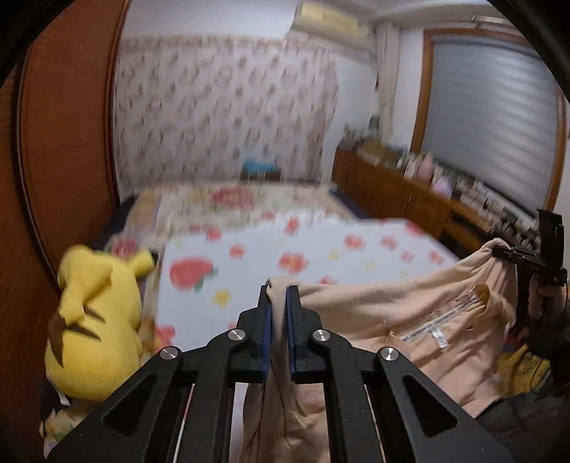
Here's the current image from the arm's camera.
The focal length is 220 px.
Prompt: Please tell me the depth of the spot at pixel column 239, row 139 as seen from the camera. I need it in metres. Roughly is fine.
Response: 1.8 metres

Prompt: Of the wooden cabinet located at column 409, row 192 and the beige garment located at column 409, row 313, which sits deeper in the scene?
Response: the wooden cabinet

Prompt: What's the camera-distance offset of the spot at pixel column 381, row 88 beyond the pale blue flowered cover located at column 320, row 256, in metres? Roughly is fine.
Response: 1.2 metres

Prompt: Which is the far one, the spot at pixel column 223, row 88 or the spot at pixel column 384, row 322?
Response: the spot at pixel column 223, row 88

Prompt: Please compute the straight-line distance between the spot at pixel column 239, row 139 and the beige garment located at column 409, row 313. I need it in metres. Roughly is fine.
Response: 2.0 metres

Prompt: How distant is the pale blue flowered cover located at column 320, row 256 from the wooden cabinet located at column 409, row 192, in metres? Roughly is fine.
Response: 1.4 metres

Prompt: Need depth of the spot at pixel column 145, row 252 from the camera. I need it in metres. Roughly is fine.
Response: 0.6 metres

Prompt: Can you tell me whether the spot at pixel column 366, row 78 or the spot at pixel column 409, row 163 is closer to the camera?
Response: the spot at pixel column 409, row 163

